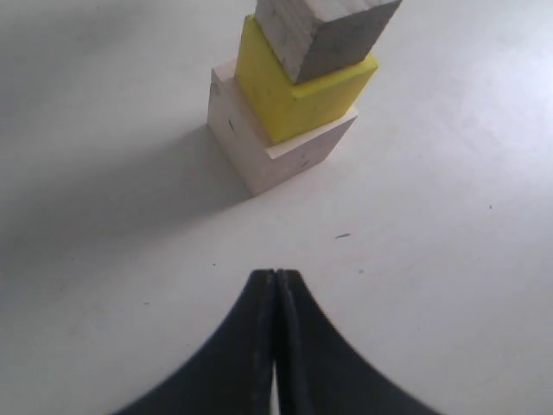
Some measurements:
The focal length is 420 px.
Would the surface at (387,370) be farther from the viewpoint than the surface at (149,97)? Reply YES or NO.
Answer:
NO
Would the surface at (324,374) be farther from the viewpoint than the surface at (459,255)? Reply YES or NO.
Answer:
NO
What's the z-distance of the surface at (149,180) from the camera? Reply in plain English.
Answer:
The depth of the surface at (149,180) is 34.8 cm.
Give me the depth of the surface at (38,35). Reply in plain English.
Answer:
In camera coordinates, the surface at (38,35) has a depth of 38.0 cm.
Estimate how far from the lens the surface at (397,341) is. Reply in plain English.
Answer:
In camera coordinates, the surface at (397,341) has a depth of 33.4 cm.
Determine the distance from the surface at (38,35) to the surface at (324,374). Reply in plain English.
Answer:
The straight-line distance between the surface at (38,35) and the surface at (324,374) is 41.4 cm.
